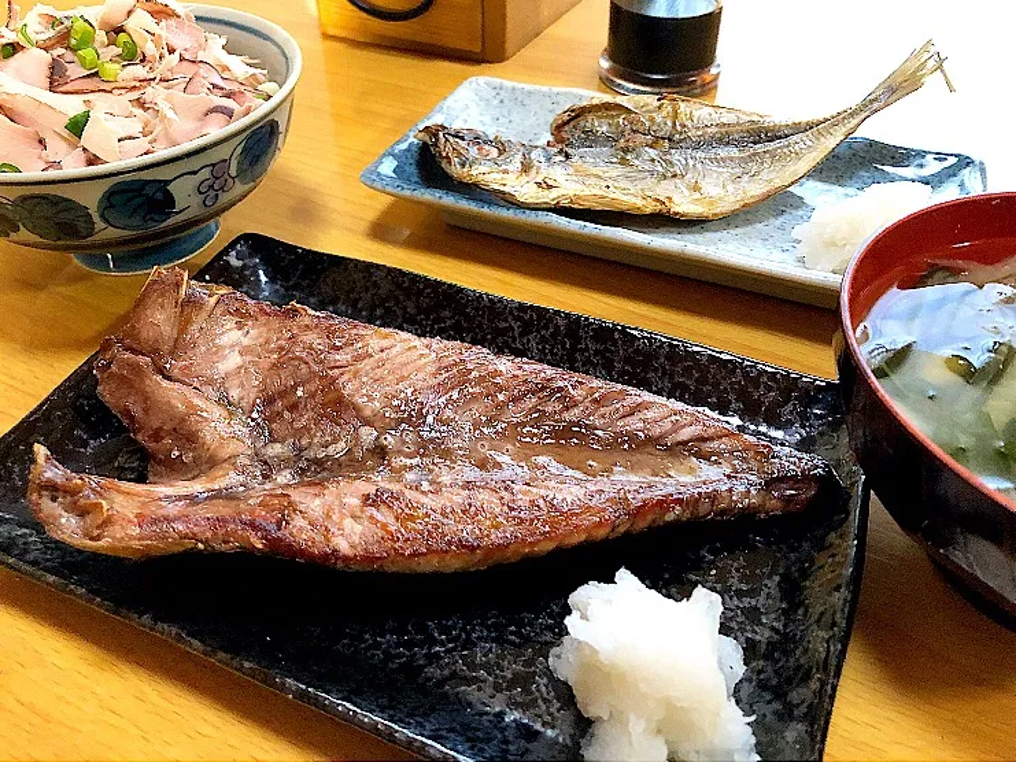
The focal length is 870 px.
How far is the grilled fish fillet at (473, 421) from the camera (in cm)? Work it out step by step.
Opposite edges: (115, 330), (807, 507)
Physical span ≈ 20.6 cm
Span in pixels = √((807 - 115)² + (507 - 330)²) = 714 px
Distance from the camera = focal length · physical span / span in pixels = 870 · 20.6 / 714 = 25.1 cm
